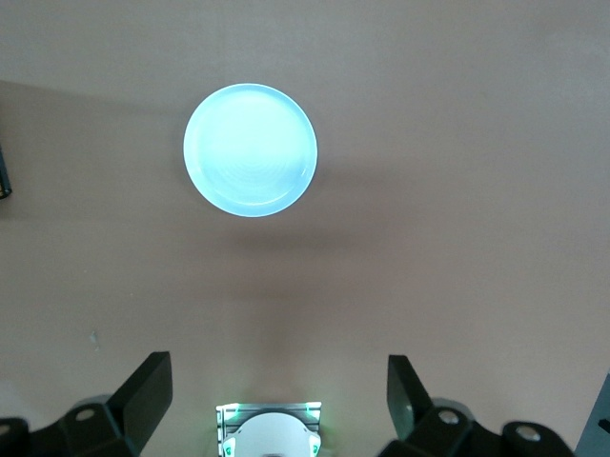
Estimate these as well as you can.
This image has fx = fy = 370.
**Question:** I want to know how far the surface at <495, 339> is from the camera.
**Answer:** Roughly 67.7 cm

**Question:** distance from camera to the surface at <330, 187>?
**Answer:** Roughly 56.0 cm

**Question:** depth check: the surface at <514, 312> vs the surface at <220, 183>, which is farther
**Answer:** The surface at <514, 312>

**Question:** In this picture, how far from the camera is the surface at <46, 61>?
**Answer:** Roughly 47.4 cm

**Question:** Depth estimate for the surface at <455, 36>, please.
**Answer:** Roughly 50.3 cm

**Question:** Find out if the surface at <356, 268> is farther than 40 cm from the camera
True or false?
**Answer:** True

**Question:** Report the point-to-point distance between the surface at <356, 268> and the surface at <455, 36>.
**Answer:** Roughly 36.7 cm

